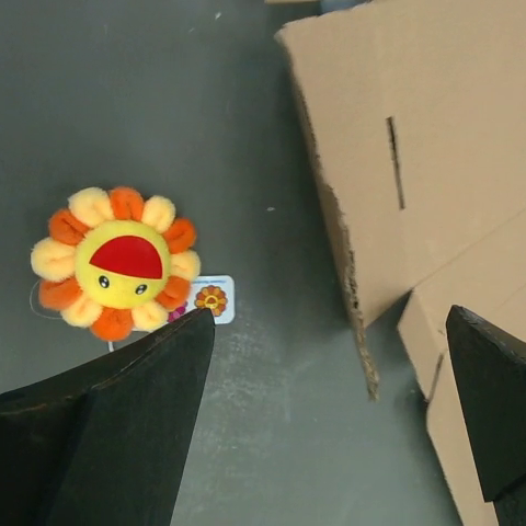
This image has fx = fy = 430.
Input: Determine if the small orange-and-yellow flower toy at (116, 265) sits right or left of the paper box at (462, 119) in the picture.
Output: left
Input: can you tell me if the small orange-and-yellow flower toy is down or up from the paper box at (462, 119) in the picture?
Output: down
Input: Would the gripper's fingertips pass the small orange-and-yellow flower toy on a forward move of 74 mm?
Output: yes
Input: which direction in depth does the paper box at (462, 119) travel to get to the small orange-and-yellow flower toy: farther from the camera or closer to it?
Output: closer
